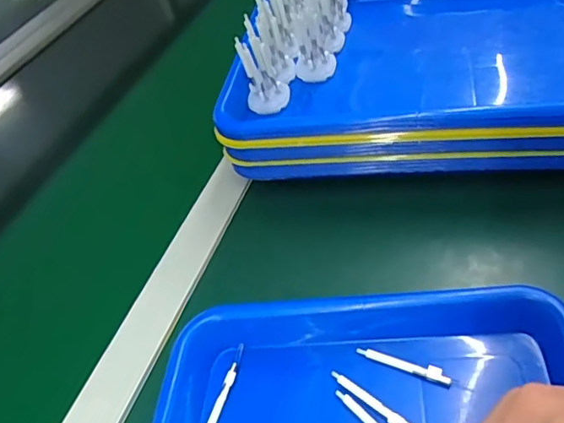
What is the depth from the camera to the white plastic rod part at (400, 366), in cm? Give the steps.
Edge pixels: (358, 348), (451, 380)
Real span across the line of sight ≈ 6.1 cm
Apparent span = sqrt((451 - 358)^2 + (380 - 348)^2) = 98 px
Focal length ≈ 520 px
Depth = focal length * real span / apparent span = 520 * 6.1 / 98 = 32.4 cm
